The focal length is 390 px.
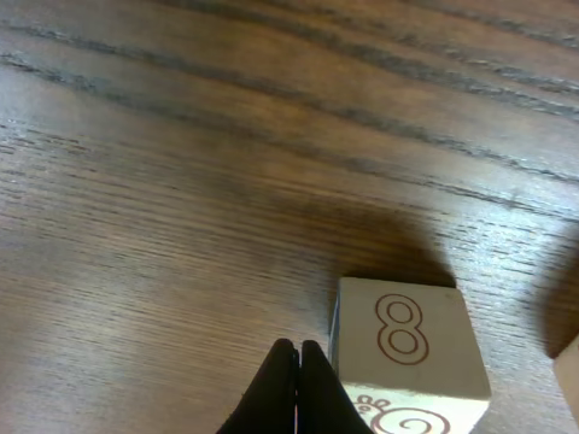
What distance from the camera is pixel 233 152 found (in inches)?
3.26

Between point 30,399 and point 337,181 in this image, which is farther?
point 30,399

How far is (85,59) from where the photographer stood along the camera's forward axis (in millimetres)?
74

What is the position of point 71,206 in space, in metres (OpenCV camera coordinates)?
(-0.054, -0.003, 0.098)

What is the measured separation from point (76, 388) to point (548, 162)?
0.18m

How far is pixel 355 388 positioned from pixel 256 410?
0.092 ft

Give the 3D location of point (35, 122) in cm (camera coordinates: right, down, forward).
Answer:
(-5.5, -2.0, 8.4)

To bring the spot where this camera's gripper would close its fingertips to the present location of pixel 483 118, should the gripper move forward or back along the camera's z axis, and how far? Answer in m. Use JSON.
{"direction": "back", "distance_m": 0.023}

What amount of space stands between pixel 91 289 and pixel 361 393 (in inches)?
3.31

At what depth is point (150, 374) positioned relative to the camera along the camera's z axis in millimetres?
144

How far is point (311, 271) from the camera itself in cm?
10.1

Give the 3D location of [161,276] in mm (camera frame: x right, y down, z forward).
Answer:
(-36, 17, 110)

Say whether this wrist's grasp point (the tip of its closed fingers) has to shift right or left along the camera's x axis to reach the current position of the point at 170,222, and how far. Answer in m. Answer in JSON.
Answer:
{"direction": "left", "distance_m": 0.030}

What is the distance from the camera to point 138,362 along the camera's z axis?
140 millimetres

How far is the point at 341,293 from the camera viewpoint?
97mm

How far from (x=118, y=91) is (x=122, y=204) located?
2.9 centimetres

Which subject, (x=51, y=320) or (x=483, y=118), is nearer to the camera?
(x=483, y=118)

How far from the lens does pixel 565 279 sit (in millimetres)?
93

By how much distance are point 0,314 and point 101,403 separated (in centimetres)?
5.9

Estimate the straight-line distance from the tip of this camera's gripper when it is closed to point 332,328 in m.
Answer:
0.02

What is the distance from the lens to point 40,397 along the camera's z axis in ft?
0.55

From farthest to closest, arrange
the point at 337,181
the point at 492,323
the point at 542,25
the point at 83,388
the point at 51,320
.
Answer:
the point at 83,388
the point at 51,320
the point at 492,323
the point at 337,181
the point at 542,25

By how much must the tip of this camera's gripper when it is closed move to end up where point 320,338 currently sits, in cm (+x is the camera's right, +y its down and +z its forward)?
(0.8, 0.2, 2.4)

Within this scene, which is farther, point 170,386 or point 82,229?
point 170,386

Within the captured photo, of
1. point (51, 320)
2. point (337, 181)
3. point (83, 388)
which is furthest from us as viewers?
point (83, 388)

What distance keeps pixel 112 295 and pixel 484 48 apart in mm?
114

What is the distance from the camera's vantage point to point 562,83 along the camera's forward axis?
0.07 m
